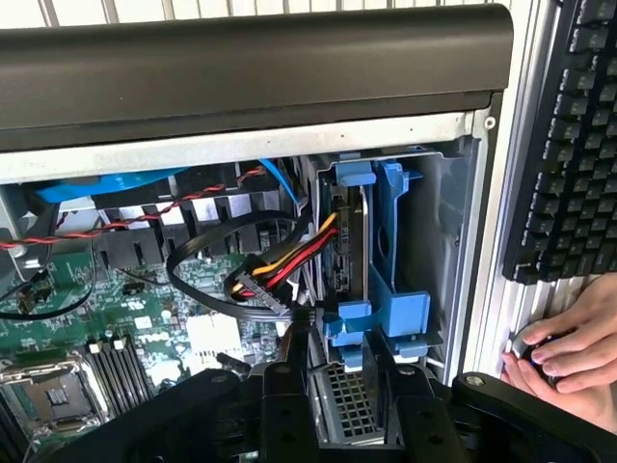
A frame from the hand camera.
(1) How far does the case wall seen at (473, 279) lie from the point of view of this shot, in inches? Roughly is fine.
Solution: About 7 inches from the camera.
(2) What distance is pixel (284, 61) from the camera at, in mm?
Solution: About 131 millimeters from the camera.
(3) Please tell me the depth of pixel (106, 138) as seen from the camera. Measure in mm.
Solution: About 133 millimeters.
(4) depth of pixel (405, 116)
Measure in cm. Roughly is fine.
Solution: Looks like 15 centimeters.
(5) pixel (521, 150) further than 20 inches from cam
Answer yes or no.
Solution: no
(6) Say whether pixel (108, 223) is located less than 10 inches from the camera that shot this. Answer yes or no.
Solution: yes
